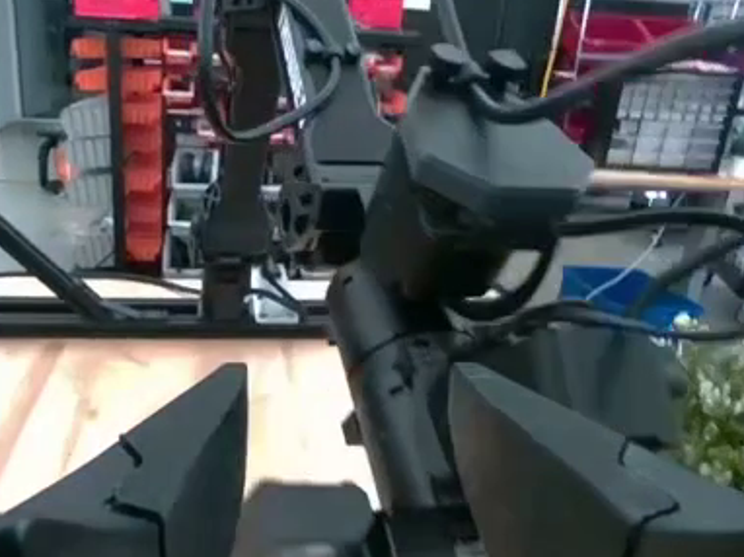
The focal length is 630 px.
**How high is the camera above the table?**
33.2 cm

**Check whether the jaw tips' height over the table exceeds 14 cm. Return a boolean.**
true

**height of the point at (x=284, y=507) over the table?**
20.4 cm

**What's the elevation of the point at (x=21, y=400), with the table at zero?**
0.0 cm

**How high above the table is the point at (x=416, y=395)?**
21.3 cm

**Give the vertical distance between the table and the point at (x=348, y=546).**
19.3 cm

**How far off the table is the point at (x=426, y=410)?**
21.1 cm

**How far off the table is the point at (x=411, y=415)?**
20.8 cm

